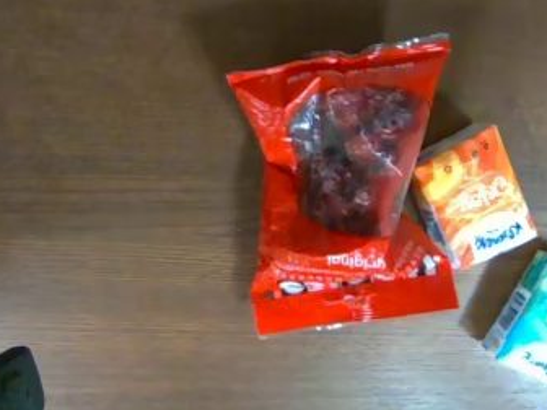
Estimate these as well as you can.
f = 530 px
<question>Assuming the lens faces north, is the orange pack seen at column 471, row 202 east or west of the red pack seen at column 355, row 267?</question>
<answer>east</answer>
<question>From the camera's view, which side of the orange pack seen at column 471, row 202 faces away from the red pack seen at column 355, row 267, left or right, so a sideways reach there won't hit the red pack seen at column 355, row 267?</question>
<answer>right</answer>
